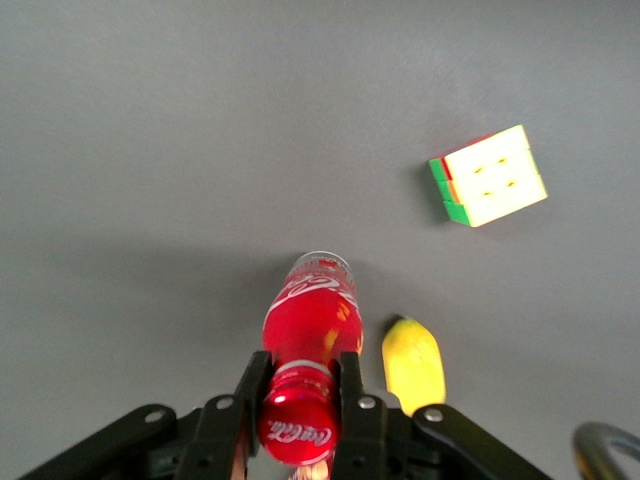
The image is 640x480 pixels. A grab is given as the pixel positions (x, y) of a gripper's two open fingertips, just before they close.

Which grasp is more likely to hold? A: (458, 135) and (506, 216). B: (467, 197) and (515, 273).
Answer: A

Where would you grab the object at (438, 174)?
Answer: [[452, 134], [502, 219]]

